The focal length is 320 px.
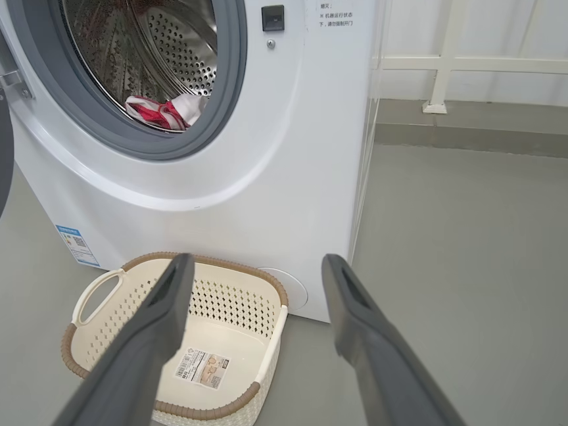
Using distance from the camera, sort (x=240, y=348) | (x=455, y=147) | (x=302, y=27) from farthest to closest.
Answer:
(x=455, y=147)
(x=240, y=348)
(x=302, y=27)

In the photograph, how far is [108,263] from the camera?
0.659 metres

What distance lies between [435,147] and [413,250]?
54.0cm

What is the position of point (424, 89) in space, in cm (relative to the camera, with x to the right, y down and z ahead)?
(47.8, -42.5, 116.9)

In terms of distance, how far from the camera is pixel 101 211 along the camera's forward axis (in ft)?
1.817

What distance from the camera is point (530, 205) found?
839 mm

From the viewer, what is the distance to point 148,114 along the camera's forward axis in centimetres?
50.3

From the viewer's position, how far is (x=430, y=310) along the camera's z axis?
598 millimetres

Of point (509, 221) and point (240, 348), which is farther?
point (509, 221)

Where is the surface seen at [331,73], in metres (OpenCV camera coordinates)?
(0.045, -0.135, 0.321)

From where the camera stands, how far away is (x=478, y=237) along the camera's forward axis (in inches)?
29.52

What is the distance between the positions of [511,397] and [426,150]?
0.763 meters

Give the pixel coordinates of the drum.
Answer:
(169, 53)

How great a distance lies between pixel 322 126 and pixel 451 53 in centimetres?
94.4

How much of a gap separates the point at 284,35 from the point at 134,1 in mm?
461

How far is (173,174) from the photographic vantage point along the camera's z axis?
0.479 m

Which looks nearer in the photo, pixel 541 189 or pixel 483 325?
pixel 483 325

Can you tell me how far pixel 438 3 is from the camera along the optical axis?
1027 mm
